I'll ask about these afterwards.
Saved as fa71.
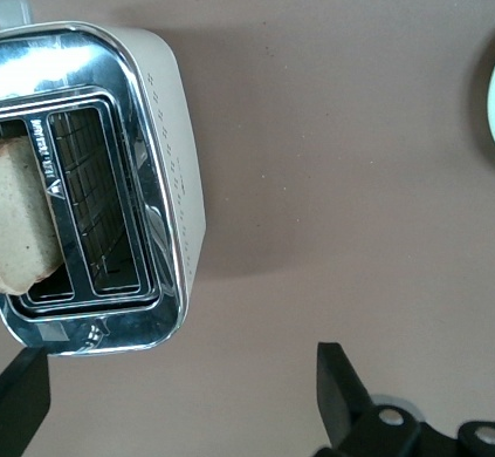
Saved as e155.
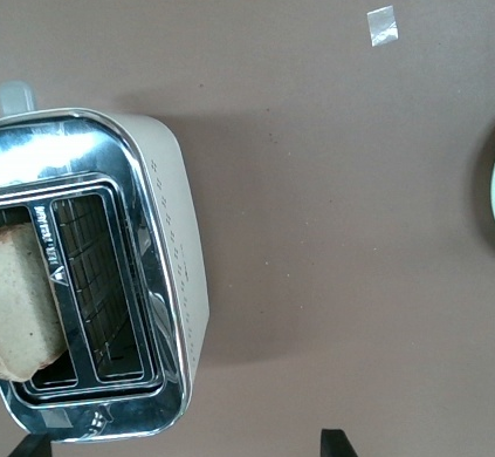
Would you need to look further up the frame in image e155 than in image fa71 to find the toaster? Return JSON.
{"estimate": "no"}
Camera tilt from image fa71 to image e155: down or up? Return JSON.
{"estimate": "up"}
